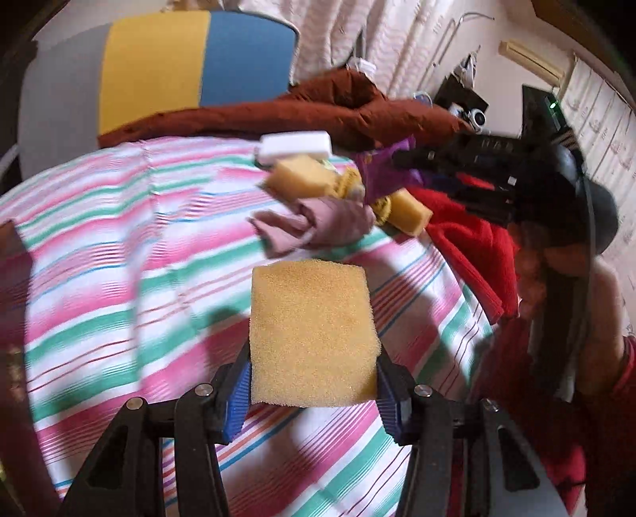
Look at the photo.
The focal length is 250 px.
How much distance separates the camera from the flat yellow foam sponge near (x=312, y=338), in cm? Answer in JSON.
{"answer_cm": 9.5}
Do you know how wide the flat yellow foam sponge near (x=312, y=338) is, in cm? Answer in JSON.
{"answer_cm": 5.3}
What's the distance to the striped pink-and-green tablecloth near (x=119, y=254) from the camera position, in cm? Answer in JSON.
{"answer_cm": 16.0}
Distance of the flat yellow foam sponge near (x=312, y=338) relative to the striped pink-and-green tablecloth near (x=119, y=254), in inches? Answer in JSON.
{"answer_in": 7.2}
